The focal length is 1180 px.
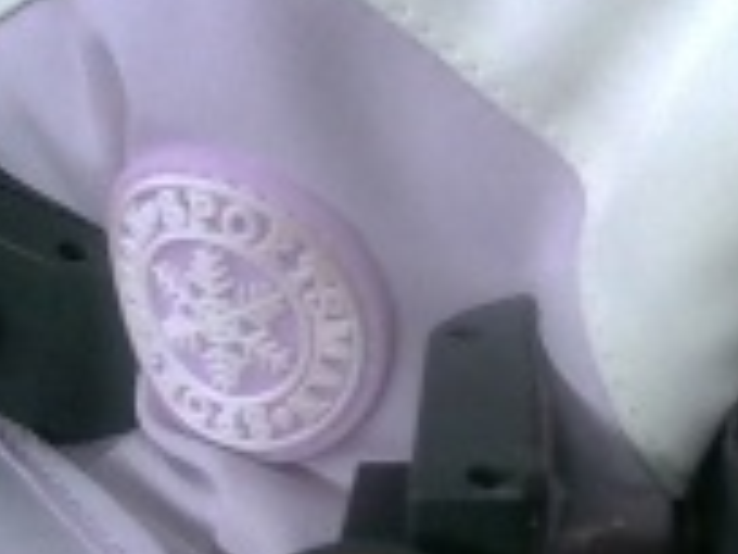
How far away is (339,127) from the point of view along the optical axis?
3.75 inches

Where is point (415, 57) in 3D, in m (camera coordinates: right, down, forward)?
(0.004, -0.017, 0.093)

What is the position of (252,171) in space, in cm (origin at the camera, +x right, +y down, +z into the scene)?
(-0.9, -0.8, 9.6)

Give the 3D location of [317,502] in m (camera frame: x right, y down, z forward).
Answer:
(-0.005, 0.021, 0.111)

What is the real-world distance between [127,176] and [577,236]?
0.038 metres

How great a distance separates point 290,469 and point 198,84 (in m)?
0.037

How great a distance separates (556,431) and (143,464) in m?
0.048

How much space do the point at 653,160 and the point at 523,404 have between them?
21 millimetres

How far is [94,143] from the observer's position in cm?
10.7

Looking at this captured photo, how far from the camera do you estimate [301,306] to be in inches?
3.89

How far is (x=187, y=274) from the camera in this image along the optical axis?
99 millimetres

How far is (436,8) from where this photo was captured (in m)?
0.091

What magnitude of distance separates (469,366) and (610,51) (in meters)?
0.026

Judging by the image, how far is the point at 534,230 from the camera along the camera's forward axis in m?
0.094

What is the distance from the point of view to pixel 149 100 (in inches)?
3.92

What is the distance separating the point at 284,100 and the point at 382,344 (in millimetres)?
22

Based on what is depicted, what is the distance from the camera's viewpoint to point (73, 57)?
104 mm

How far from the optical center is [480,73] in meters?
0.092
